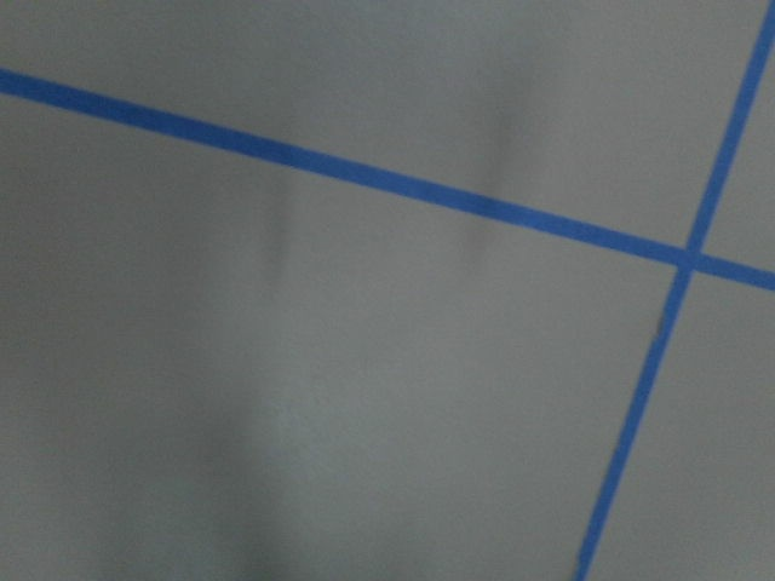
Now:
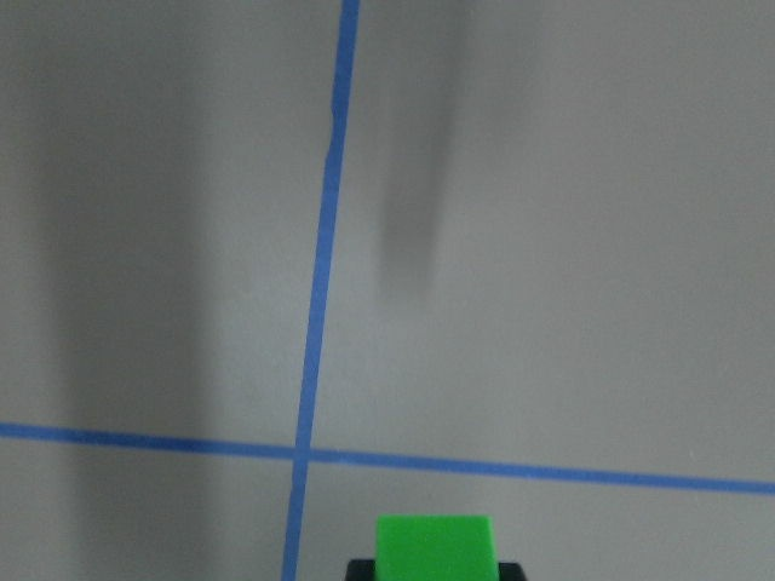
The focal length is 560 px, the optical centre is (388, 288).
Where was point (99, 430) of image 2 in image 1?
out of view
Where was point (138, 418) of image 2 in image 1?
out of view
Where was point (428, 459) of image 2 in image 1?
out of view
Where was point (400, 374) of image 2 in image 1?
out of view
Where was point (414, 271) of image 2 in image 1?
out of view
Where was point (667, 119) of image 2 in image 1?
out of view
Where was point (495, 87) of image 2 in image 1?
[730, 529]
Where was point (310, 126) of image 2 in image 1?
[556, 564]
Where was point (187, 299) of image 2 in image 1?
out of view
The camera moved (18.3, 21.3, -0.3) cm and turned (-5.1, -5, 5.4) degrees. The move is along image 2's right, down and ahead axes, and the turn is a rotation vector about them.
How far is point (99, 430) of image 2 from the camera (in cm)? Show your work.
Match in image 1: out of view, so can't triangulate
Estimated depth ≈ 36.2 cm
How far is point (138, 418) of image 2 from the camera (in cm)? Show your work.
Match in image 1: out of view, so can't triangulate
Estimated depth ≈ 36.3 cm
